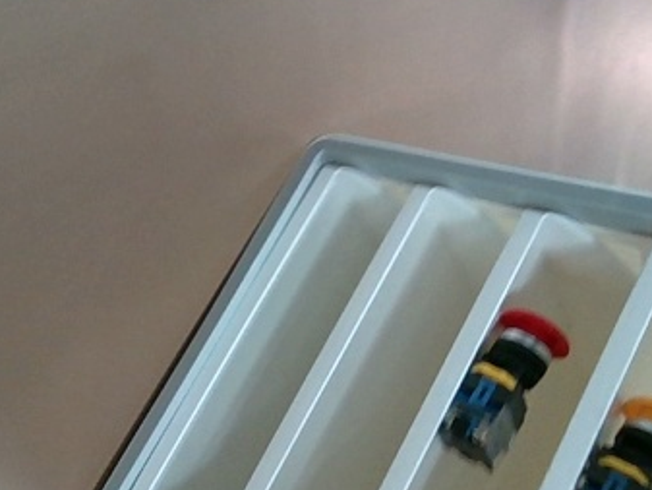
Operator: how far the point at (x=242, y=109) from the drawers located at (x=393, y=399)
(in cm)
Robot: Around 18.1 centimetres.
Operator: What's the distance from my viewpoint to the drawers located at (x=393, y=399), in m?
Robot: The drawers located at (x=393, y=399) sits about 0.406 metres away.
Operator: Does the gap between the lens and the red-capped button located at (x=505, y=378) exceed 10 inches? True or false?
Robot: True.
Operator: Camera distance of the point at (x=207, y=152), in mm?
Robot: Looks like 410 millimetres.
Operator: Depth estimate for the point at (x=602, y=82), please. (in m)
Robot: The camera is 0.898 metres from the point at (x=602, y=82).
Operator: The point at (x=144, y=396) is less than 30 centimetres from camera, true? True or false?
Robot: False.
